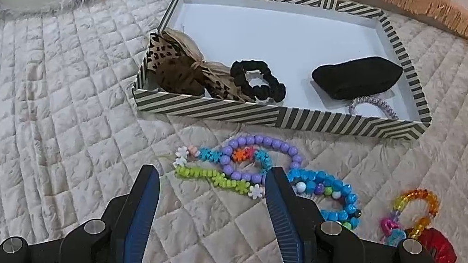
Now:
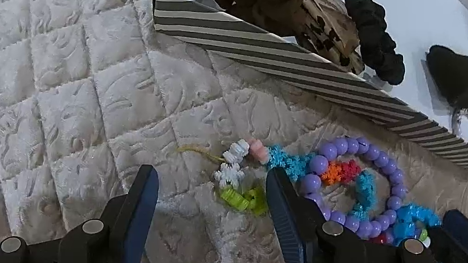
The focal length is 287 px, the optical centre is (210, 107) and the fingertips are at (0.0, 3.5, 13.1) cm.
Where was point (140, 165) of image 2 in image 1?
[141, 167]
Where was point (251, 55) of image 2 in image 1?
[183, 109]
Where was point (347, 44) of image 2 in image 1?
[234, 90]
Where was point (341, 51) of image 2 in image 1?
[233, 94]
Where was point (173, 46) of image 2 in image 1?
[148, 116]
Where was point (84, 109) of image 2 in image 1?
[110, 149]
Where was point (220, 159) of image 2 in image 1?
[175, 157]
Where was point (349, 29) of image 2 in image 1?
[234, 81]
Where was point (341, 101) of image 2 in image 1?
[239, 119]
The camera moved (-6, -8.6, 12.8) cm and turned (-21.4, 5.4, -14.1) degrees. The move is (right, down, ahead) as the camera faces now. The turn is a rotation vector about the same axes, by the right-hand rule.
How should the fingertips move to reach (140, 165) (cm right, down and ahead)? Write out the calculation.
Same point in image 1: (141, 167)
Lens distortion: small
Without the rotation = (141, 167) rotated by (21.4, -5.4, 14.1) degrees = (112, 37)
Disparity in y = 37 − 165 = -128 px
Pixels from centre = 37 − 107 = -70 px
Depth = (focal length × move down − pixels from centre × move ahead) / disparity = (287 × (-8.6) − (-70) × 12.8) / (-128) = (-2468.2 − (-896)) / (-128) = -1572.2 / (-128) = 12.3 cm
Right of the camera ≈ -3.1 cm
Down from the camera ≈ 2.6 cm
Offset = (right, down, depth) − fingertips = (-3.1, 2.6, 12.3) − (0.0, 3.5, 13.1) = (-3.1, -0.9, -0.8) cm
Between the fingers? maybe
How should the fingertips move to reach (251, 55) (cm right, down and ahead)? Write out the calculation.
Same point in image 1: (183, 109)
Lens distortion: small
Without the rotation = (183, 109) rotated by (21.4, -5.4, 14.1) degrees = (167, -14)
Disparity in x = 167 − 251 = -84 px
Pixels from centre = 167 − 210 = -43 px
Depth = (focal length × move right − pixels from centre × move ahead) / disparity = (287 × (-6) − (-43) × 12.8) / (-84) = (-1722 − (-550.4)) / (-84) = -1171.6 / (-84) = 13.9 cm
Right of the camera = (x − centre x) × depth / focal length = (251 − 210) × 13.9 / 287 = 2.0 cm
Down from the camera = (y − centre y) × depth / focal length = (55 − 107) × 13.9 / 287 = -2.5 cm
Offset = (right, down, depth) − fingertips = (2.0, -2.5, 13.9) − (0.0, 3.5, 13.1) = (2.0, -6.0, 0.8) cm
Between the fingers? no
